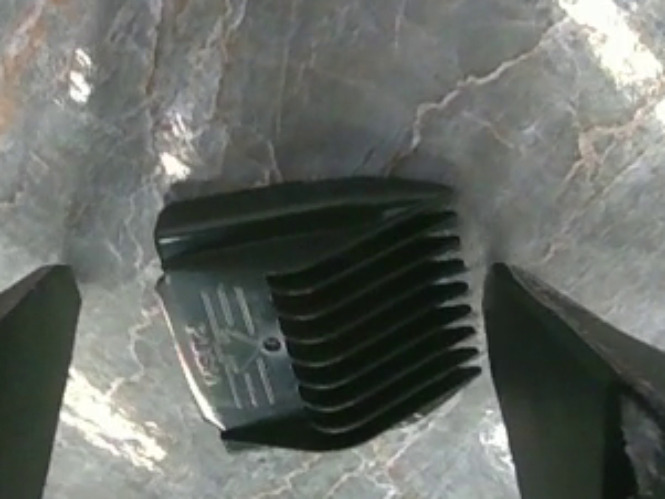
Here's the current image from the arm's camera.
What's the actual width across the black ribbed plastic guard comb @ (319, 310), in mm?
50
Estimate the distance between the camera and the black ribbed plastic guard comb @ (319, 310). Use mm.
137
